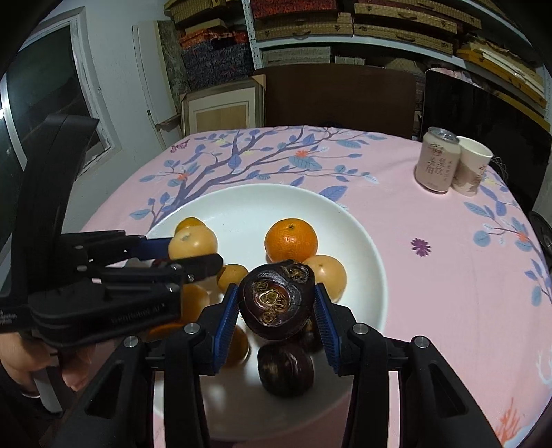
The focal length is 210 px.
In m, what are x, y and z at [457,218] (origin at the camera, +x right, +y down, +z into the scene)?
(0.255, -0.024, 0.220)

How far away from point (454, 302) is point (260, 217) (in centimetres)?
23.6

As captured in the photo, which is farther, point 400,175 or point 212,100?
point 212,100

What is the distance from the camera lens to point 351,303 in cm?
15.9

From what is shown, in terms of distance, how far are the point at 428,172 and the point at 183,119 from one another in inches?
60.40

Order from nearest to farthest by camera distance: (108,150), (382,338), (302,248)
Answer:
(382,338) → (302,248) → (108,150)

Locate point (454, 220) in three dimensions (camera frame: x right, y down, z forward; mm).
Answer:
(245, -20, 218)

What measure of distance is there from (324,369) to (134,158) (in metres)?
1.488

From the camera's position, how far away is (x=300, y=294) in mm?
107

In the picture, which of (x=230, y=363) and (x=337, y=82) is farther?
(x=337, y=82)

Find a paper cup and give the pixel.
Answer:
(471,169)

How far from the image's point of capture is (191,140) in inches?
20.28

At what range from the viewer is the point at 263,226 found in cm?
24.2

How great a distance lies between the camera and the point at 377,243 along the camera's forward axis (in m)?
0.216

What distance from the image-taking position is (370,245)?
0.562 feet

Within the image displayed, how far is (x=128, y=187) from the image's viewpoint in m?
0.384

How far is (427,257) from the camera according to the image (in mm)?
191

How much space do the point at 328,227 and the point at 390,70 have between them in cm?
108.2
